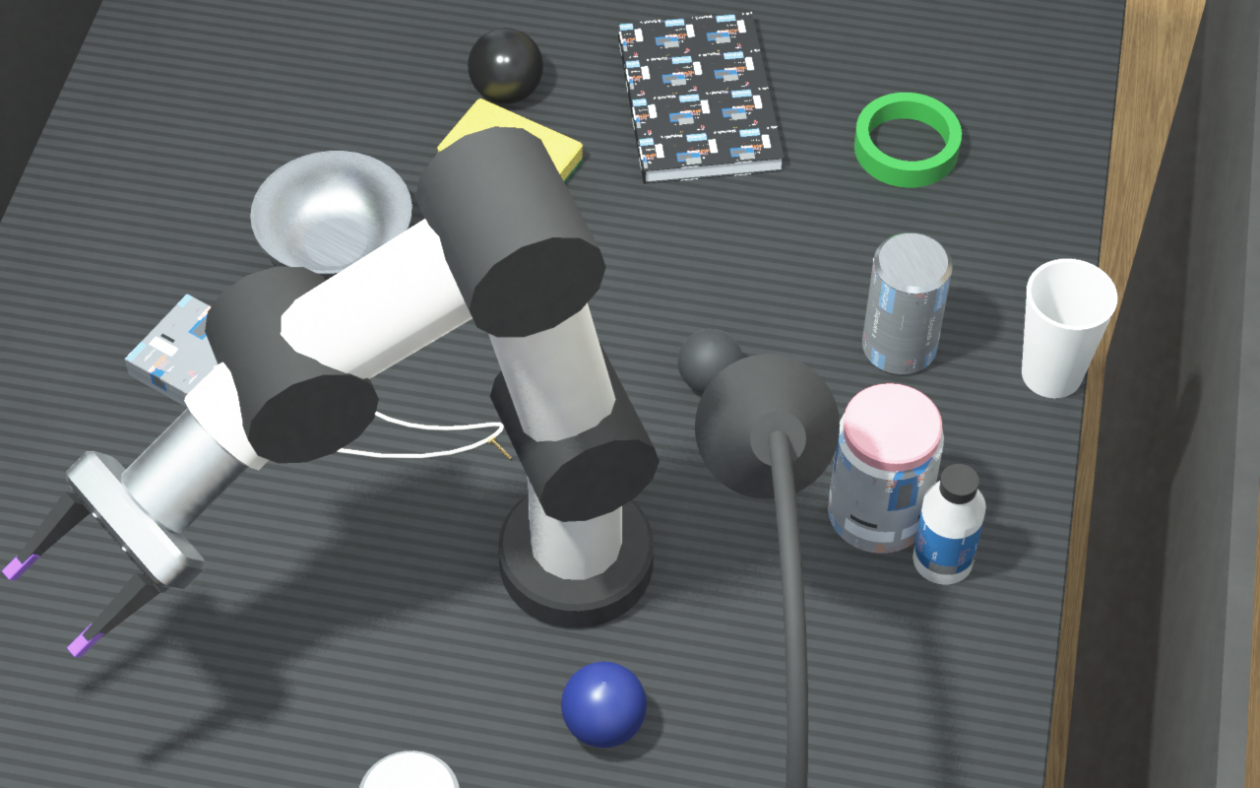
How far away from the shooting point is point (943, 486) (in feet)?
6.16

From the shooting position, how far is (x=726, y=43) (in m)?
2.30

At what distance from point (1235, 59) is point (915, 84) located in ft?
1.05

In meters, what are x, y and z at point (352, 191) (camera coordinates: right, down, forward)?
(-0.254, -0.185, 2.188)

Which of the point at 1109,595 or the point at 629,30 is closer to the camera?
the point at 629,30

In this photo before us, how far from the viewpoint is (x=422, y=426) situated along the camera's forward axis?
2.05 meters

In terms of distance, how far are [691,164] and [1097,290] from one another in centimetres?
40.4

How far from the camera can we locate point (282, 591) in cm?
195.3

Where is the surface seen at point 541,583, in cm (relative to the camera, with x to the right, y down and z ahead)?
(-7.1, 15.2, 191.8)

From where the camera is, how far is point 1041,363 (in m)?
2.04

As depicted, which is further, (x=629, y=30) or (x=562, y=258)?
(x=629, y=30)

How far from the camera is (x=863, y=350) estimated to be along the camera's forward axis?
2096mm

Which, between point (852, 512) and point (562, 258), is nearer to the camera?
point (562, 258)

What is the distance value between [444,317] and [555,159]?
609mm

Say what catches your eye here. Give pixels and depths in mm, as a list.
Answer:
- ball (706, 357): 2031 mm
- can (906, 302): 2002 mm

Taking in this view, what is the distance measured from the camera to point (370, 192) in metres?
2.18

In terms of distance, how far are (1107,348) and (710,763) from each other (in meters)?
1.54

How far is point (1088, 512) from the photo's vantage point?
3.09 metres
